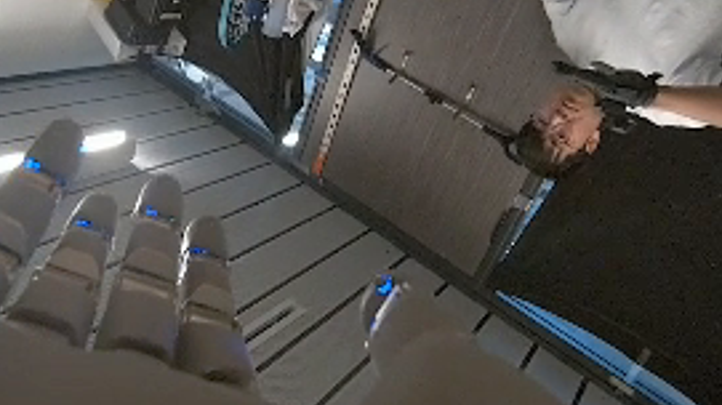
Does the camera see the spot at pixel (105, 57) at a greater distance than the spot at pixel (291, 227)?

yes

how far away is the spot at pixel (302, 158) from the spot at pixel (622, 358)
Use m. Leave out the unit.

1.5

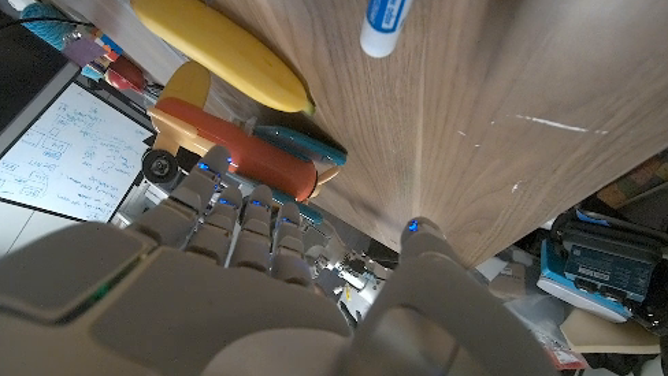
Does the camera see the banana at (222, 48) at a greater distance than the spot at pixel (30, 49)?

no

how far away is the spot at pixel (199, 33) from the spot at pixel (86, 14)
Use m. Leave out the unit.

0.4

